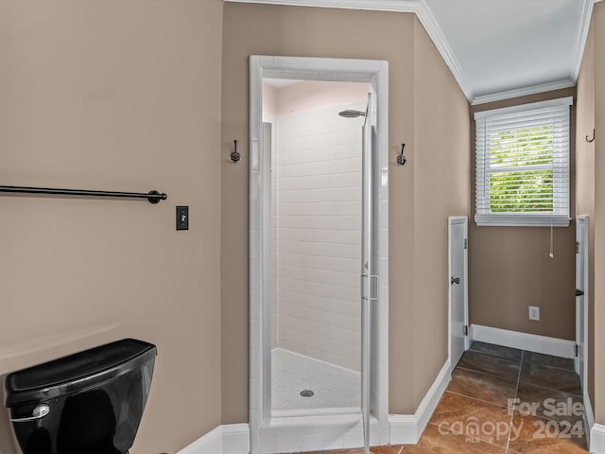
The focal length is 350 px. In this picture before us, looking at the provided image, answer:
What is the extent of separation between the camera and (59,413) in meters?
1.03

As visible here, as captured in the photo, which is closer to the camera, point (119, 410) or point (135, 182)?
point (119, 410)

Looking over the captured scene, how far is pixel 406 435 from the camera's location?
6.52 ft

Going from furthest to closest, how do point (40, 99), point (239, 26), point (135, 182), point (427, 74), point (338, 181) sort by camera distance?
point (338, 181), point (427, 74), point (239, 26), point (135, 182), point (40, 99)

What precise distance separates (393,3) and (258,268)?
1.65 m

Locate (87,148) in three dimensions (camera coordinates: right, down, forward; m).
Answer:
(-0.80, -0.29, 1.30)

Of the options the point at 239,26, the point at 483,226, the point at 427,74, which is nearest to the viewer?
the point at 239,26

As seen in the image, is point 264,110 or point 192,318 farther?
point 264,110

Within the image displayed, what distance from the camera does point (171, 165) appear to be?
63.9 inches

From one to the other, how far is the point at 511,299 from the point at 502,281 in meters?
0.19

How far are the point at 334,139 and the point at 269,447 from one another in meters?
2.32

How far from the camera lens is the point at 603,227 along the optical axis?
1.90m

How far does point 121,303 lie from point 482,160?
11.4 feet

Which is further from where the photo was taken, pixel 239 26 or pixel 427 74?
pixel 427 74

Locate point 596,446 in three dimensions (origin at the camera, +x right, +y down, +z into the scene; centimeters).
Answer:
(162, 121, 192)

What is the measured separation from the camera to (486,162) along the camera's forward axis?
3508 millimetres

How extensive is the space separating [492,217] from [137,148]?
3.30 m

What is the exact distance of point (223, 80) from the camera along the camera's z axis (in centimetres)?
187

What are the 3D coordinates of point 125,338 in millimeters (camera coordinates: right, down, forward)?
(-732, 458, 1433)

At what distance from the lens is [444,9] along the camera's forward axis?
2072mm

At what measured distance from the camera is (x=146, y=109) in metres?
1.51

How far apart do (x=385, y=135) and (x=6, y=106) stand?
1.64 m

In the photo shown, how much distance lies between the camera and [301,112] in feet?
10.6
